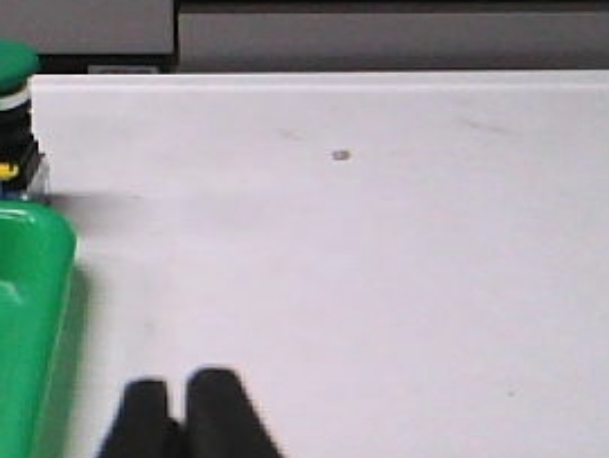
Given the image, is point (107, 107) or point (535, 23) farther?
point (535, 23)

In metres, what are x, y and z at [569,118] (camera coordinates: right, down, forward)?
(0.129, -0.055, 0.566)

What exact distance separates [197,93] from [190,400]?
479 millimetres

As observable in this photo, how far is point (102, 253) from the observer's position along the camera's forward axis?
45.2 cm

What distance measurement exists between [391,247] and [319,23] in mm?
182

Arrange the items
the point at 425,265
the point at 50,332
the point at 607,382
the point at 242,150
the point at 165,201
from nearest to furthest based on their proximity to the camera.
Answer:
the point at 50,332
the point at 607,382
the point at 425,265
the point at 165,201
the point at 242,150

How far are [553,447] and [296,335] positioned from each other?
9.6 cm

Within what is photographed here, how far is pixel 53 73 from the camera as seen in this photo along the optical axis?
0.602 m

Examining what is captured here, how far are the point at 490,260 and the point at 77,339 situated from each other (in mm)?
169

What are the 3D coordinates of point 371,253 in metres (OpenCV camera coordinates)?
(0.027, 0.010, 0.462)

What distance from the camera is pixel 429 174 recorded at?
1.689ft

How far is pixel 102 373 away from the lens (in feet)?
1.279

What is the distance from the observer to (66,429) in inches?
14.40

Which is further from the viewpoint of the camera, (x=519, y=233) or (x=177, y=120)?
(x=177, y=120)

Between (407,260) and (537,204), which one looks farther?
(537,204)

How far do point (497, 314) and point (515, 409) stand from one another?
5.1cm

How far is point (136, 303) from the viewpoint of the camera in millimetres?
425

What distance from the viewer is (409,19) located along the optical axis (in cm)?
60.1

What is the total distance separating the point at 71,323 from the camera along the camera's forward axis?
41.3cm

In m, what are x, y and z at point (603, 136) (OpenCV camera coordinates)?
(0.141, -0.045, 0.552)

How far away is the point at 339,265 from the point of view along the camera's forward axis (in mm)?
453

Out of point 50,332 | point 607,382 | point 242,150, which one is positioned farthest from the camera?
point 242,150

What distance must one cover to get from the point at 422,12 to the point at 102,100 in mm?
178
